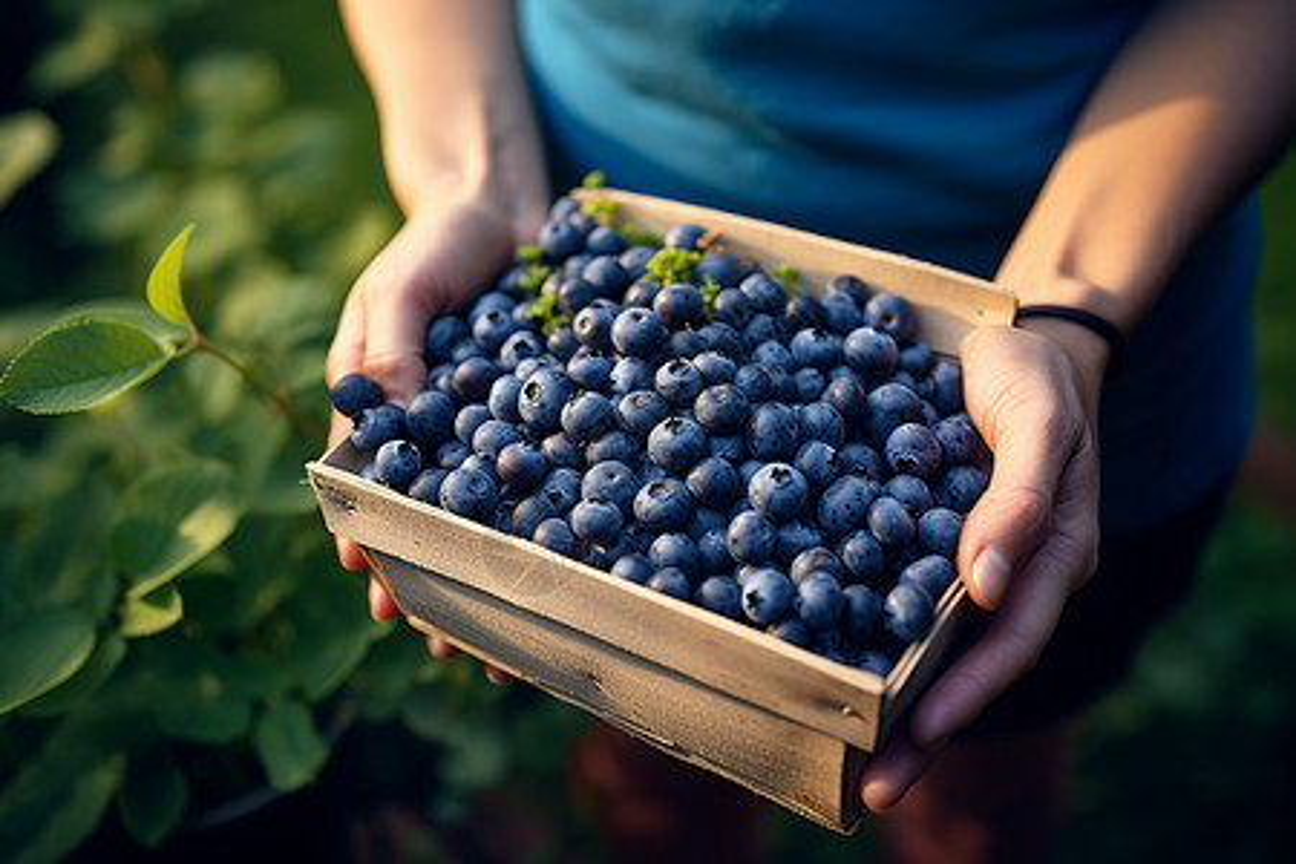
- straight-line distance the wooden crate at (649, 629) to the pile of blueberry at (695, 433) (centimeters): 8
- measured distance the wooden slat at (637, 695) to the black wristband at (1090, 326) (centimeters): 23
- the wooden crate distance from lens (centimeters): 49
